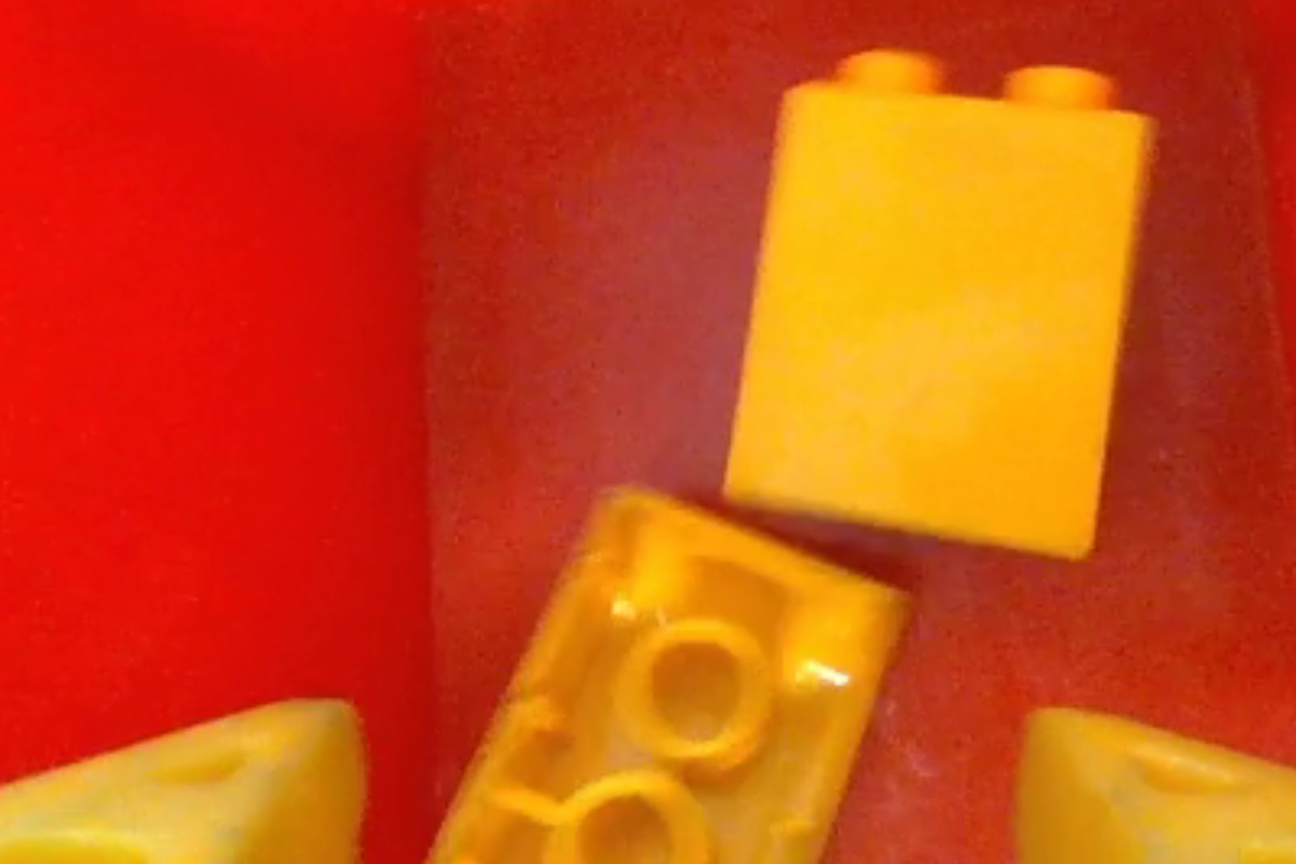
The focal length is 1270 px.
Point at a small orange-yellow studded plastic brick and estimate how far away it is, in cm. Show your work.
Pixel: (950, 235)
Edges: (906, 528), (972, 98)
Size in the image = sqrt((972 - 906)^2 + (528 - 98)^2) = 435 px
Physical size: about 4.1 cm
Depth = focal length * physical size / size in the image = 1270 * 4.1 / 435 = 12.0 cm
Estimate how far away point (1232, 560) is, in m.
0.134
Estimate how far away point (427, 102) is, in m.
0.168
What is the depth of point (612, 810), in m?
0.126
